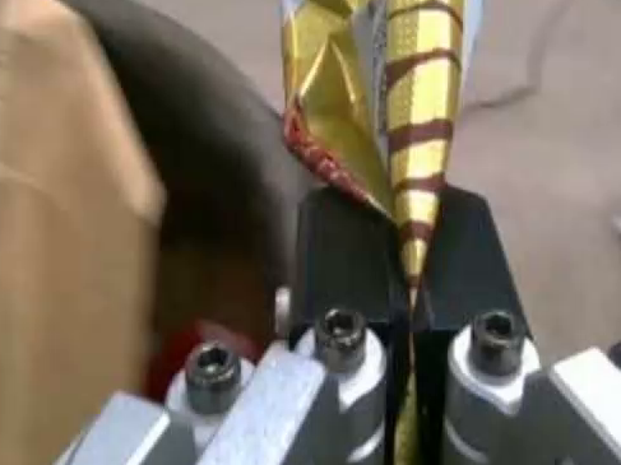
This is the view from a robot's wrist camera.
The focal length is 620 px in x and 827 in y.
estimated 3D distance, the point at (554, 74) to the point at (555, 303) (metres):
0.6
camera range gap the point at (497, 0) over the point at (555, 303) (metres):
0.8
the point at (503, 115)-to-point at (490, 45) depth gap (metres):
0.2
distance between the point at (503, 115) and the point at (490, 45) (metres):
0.3
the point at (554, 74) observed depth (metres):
1.4
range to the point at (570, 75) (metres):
1.4
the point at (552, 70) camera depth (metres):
1.4
